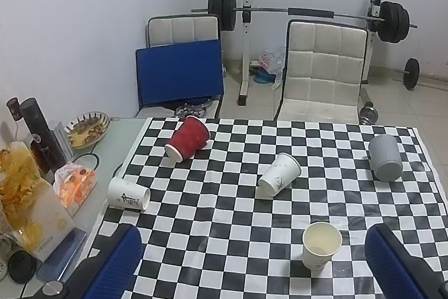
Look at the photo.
[request] The red cup seen at column 192, row 134 width? A rough figure will do. Answer in a sentence.
[reply] I'd put it at 3 inches.
[request] farther from camera: the white cup seen at column 321, row 237 or the red cup seen at column 192, row 134? Answer in a sentence.
[reply] That's the red cup.
[request] From end to end, how long is the red cup seen at column 192, row 134? A rough figure will do. Tell me briefly.
[reply] Maybe 5 inches.
